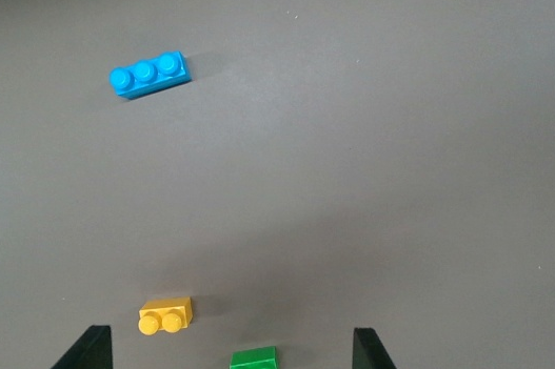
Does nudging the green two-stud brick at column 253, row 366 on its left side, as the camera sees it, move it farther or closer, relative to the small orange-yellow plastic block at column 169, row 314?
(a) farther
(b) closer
a
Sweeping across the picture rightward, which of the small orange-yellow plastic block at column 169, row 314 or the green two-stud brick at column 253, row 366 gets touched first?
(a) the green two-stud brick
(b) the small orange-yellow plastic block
b
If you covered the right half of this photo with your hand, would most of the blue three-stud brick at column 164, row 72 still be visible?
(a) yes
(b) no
a
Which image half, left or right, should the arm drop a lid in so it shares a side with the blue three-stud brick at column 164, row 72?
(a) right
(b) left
b
